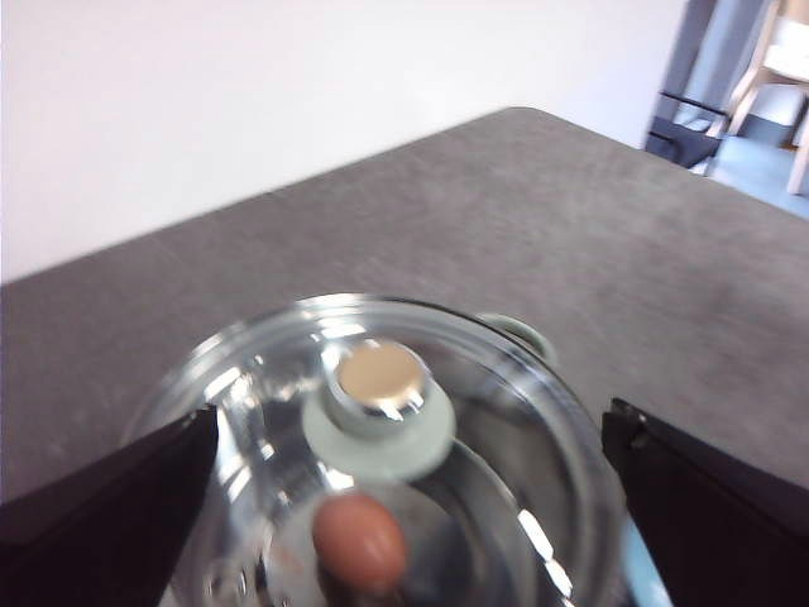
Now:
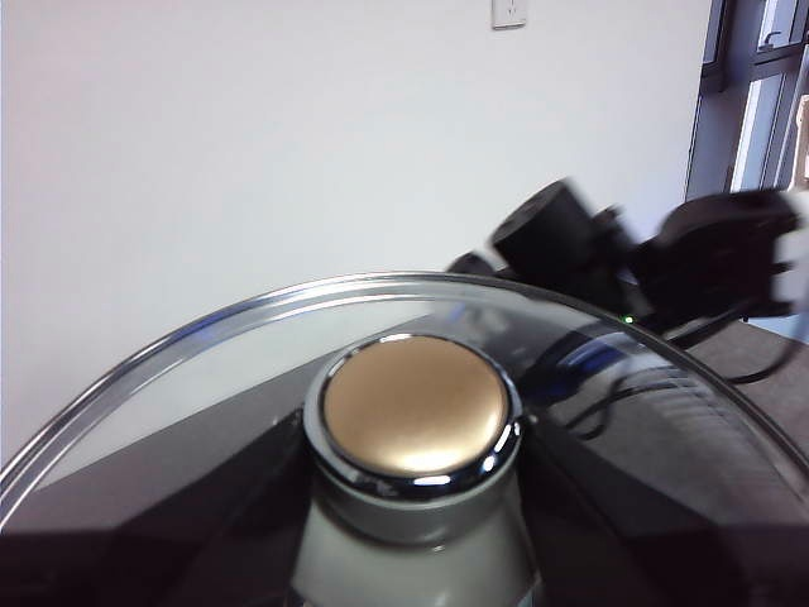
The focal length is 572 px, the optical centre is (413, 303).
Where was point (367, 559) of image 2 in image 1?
moved
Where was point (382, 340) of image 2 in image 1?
moved
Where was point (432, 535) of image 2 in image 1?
moved
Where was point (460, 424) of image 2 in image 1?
moved
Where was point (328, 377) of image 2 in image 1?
moved
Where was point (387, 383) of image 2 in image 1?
moved
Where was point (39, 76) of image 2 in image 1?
out of view
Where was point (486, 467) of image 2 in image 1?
moved
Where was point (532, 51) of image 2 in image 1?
out of view
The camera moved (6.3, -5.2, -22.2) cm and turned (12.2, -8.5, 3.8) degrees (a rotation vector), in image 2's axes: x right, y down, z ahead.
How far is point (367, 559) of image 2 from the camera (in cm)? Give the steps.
Match in image 1: it moved, so can't triangulate
Depth ~ 10.4 cm
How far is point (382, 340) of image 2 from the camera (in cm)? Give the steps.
Match in image 1: it moved, so can't triangulate
Depth ~ 11.7 cm
